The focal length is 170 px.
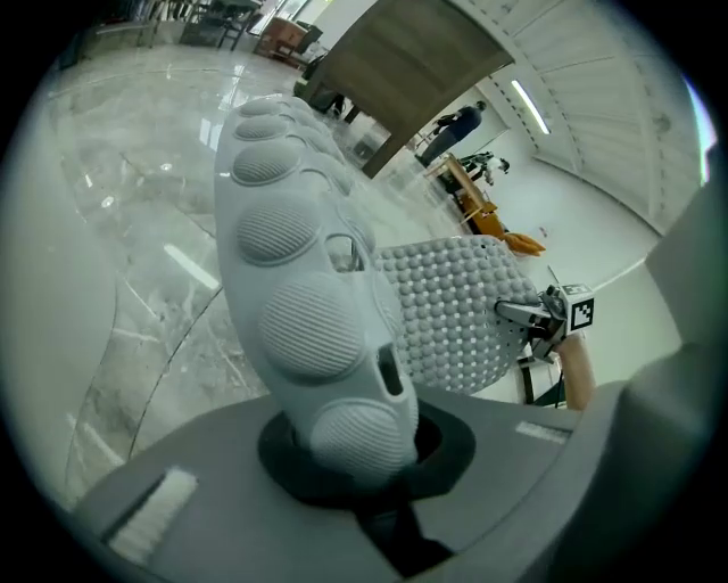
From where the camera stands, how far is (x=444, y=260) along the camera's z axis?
0.33 m

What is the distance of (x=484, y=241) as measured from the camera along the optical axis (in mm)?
318

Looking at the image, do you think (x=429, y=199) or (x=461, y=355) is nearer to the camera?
(x=461, y=355)

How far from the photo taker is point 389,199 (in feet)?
2.22

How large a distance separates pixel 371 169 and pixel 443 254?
54.6 cm

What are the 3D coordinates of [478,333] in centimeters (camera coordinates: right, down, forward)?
(22.1, 8.3, 29.4)

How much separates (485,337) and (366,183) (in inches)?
25.22

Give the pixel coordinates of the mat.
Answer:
(306, 296)

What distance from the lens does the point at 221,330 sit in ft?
0.56

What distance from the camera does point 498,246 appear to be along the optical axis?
1.020ft

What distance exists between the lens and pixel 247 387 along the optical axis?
165 mm

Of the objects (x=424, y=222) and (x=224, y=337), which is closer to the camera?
(x=224, y=337)

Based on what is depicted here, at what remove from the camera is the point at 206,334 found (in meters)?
0.16

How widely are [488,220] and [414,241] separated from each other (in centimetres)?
283.4

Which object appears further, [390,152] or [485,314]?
[390,152]

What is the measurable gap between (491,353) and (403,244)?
16.38 inches

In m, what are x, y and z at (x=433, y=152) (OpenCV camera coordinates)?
(1.346, -2.698, 2.671)

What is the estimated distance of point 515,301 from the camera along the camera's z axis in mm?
276
